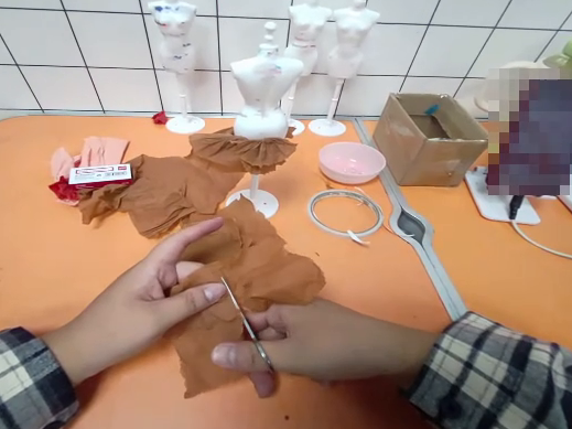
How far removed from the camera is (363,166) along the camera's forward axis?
473 millimetres

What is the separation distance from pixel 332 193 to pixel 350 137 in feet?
0.582

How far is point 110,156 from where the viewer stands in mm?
456

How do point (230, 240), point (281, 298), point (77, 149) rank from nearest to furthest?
point (281, 298) < point (230, 240) < point (77, 149)

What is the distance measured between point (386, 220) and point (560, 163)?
218 millimetres

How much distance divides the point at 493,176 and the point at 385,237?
0.500ft

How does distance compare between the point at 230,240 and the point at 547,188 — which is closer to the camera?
the point at 230,240

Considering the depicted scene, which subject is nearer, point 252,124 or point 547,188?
point 252,124

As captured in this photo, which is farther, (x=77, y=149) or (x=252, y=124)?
(x=77, y=149)

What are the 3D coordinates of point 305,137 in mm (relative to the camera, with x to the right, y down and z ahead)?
(30, -164, 537)

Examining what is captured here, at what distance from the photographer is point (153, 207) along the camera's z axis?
39.0 cm

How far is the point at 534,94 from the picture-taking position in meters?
0.379

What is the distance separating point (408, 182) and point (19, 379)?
0.442 meters

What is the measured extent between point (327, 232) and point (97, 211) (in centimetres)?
25.5

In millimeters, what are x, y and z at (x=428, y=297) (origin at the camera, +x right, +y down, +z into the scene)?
(133, 99, 356)

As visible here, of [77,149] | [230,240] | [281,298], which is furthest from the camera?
[77,149]

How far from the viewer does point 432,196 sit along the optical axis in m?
0.463

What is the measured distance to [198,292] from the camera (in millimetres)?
271

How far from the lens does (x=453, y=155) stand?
0.409m

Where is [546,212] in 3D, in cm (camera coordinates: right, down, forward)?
(32.8, -0.7, 45.6)

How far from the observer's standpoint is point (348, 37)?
38.6cm

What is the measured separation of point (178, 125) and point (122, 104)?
115mm

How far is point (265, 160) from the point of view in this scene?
0.965 feet
